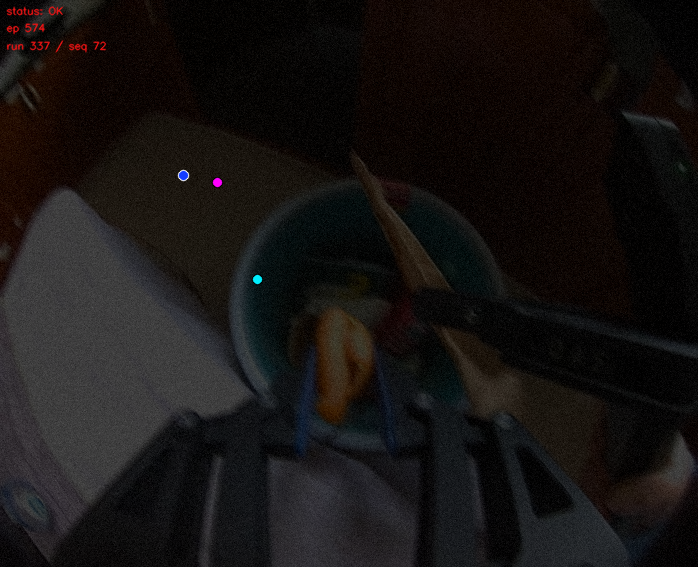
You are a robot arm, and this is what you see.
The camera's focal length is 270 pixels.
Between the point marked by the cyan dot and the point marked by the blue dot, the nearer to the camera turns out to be the point marked by the cyan dot.
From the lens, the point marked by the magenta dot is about 75 cm away.
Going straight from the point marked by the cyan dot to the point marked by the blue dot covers 81 cm.
